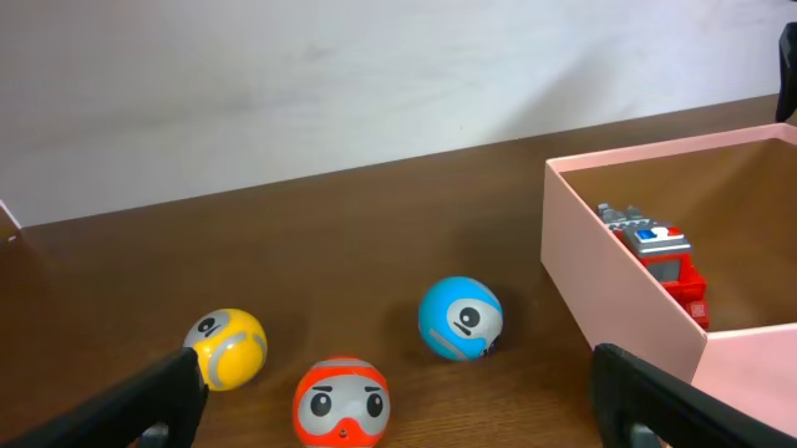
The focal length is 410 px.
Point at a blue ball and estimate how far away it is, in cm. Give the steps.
Pixel: (461, 315)
Endpoints: (423, 300), (495, 336)
Apparent span = √((495 − 423)² + (336 − 300)²) = 80 px
Physical span ≈ 5.4 cm
Depth = focal length × physical span ÷ apparent span = 410 × 5.4 ÷ 80 = 27.7 cm
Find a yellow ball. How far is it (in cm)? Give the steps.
Pixel: (226, 337)
Endpoints: (209, 314), (248, 379)
Apparent span = √((248 − 209)² + (379 − 314)²) = 76 px
Physical span ≈ 5.4 cm
Depth = focal length × physical span ÷ apparent span = 410 × 5.4 ÷ 76 = 29.1 cm
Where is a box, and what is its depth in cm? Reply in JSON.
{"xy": [710, 182], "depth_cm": 33.2}
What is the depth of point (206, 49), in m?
0.52
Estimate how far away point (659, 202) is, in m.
0.34
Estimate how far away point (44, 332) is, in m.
0.40
